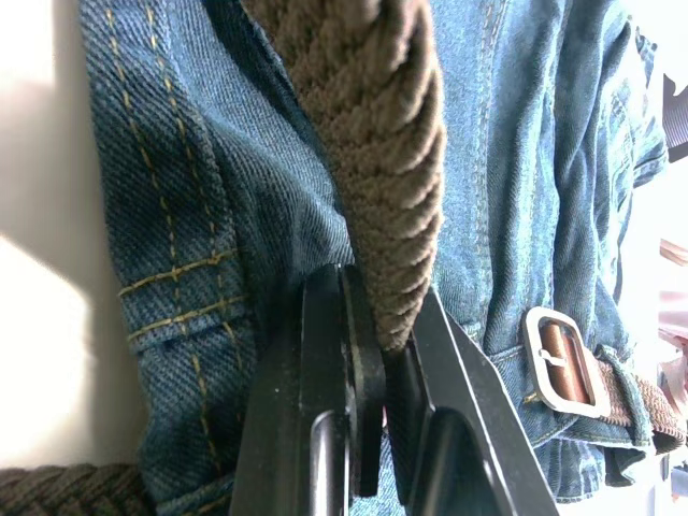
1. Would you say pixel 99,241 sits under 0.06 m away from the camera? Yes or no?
No
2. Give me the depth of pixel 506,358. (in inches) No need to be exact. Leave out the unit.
6
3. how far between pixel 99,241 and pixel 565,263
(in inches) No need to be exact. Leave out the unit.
7
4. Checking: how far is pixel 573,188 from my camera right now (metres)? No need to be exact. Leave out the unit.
0.20
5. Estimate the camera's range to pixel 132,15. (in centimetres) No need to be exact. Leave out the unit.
7
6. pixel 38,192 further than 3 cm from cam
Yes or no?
Yes
